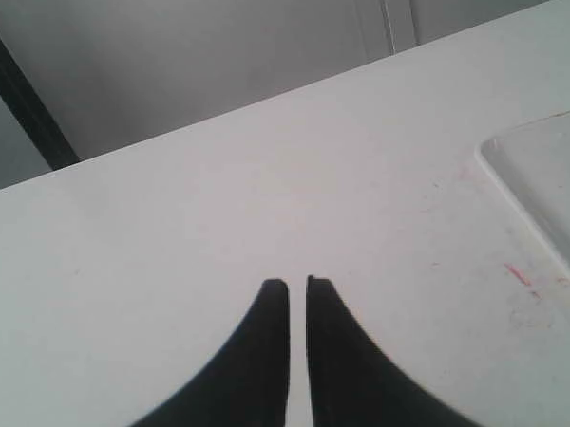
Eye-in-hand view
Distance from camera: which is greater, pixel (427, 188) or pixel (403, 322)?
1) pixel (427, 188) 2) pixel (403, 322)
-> 1
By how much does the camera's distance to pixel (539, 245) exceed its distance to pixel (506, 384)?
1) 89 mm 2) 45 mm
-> 2
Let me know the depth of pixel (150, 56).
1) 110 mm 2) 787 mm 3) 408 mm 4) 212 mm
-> 2
